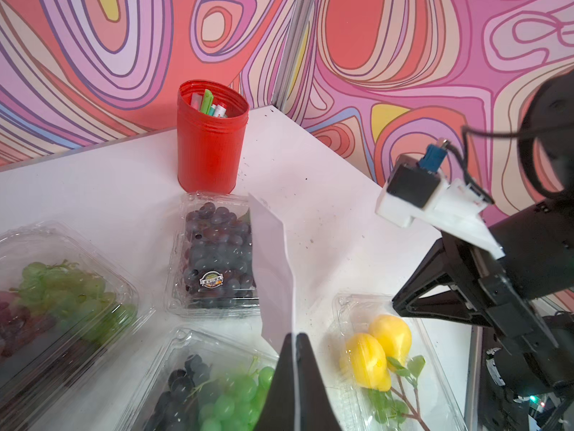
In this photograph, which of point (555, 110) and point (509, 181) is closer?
point (555, 110)

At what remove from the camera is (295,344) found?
8.6 cm

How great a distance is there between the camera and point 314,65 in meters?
0.701

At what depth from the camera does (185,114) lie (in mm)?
355

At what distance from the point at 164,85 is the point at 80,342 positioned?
462mm

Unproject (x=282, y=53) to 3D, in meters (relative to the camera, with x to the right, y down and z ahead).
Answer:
(-0.013, -0.451, 0.710)

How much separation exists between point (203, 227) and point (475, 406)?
0.463 m

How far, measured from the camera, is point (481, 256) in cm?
18.0

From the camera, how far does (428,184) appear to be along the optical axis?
0.178m

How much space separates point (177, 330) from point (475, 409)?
1.422 ft

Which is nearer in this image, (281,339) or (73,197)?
(281,339)

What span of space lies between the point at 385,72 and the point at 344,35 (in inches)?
5.63

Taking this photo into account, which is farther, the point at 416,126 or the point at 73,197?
the point at 416,126

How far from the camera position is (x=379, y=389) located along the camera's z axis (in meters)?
0.294

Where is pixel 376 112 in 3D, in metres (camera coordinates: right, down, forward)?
(0.246, -0.265, 0.647)

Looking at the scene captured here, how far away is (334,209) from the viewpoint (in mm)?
538

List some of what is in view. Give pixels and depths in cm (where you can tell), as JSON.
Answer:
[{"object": "round label", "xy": [212, 280], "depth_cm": 28.0}, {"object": "white sticker sheet", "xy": [273, 262]}]

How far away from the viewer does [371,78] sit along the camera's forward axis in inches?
24.47
